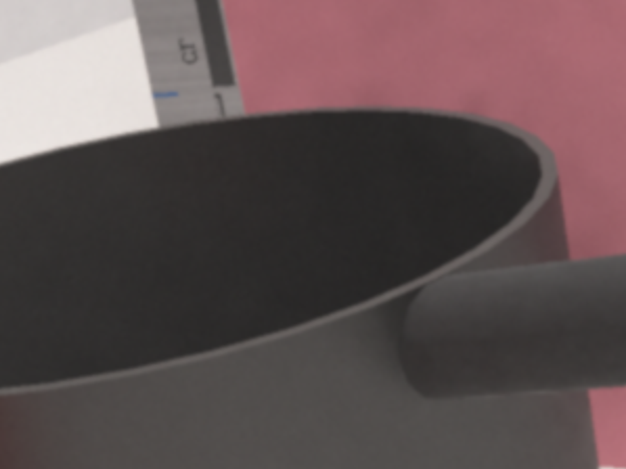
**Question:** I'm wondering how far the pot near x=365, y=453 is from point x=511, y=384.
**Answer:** 31 mm or so.

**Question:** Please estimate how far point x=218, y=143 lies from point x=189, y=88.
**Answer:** Estimated: 211 mm.

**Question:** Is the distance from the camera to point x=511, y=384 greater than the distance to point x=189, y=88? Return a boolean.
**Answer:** false

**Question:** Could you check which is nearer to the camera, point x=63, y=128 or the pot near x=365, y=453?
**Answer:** the pot near x=365, y=453

